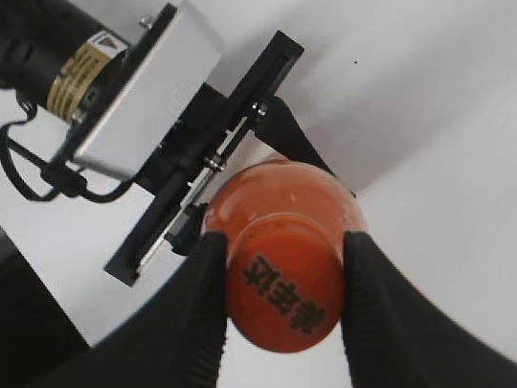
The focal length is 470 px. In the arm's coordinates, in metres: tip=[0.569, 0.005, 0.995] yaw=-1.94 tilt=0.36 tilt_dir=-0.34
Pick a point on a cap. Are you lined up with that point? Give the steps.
Cap: pixel (286, 294)
Going straight down, the gripper lands at: (287, 268)
Error right in the picture ~ 0.000 m
Error up in the picture ~ -0.002 m
Picture right, in the arm's axes = (cos(yaw), sin(yaw)) = (cos(-1.94), sin(-1.94)) = (-0.361, -0.933)
Picture up, in the arm's axes = (-sin(yaw), cos(yaw)) = (0.933, -0.361)
Move = error right * picture right + error up * picture up = 0.000 * (-0.361, -0.933) + (-0.002) * (0.933, -0.361) = (-0.002, 0.001) m
New position = tip + move = (0.569, 0.005) + (-0.002, 0.001) = (0.567, 0.006) m
Length of the move = sqrt((-0.002)**2 + 0.001**2) = 0.002 m
Lined up (within 0.02 m)? 0.002 < 0.02, so yes
